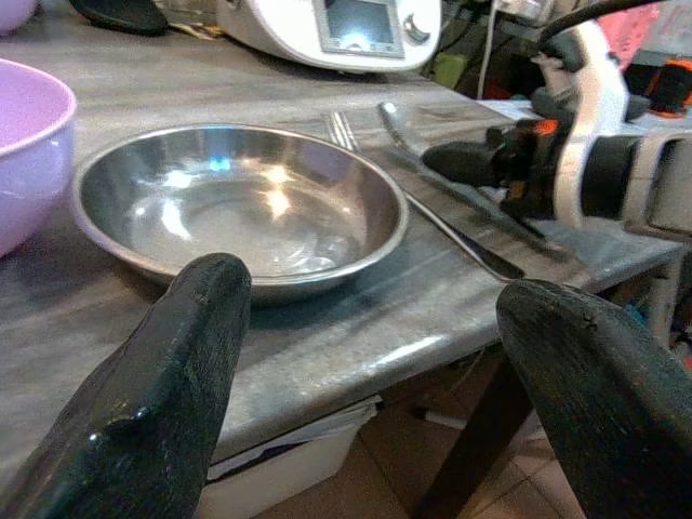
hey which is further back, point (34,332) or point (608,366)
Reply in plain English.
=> That's point (34,332).
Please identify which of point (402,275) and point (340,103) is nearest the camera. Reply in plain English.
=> Point (402,275), by the look of it.
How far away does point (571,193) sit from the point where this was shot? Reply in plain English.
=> Roughly 24.1 centimeters.
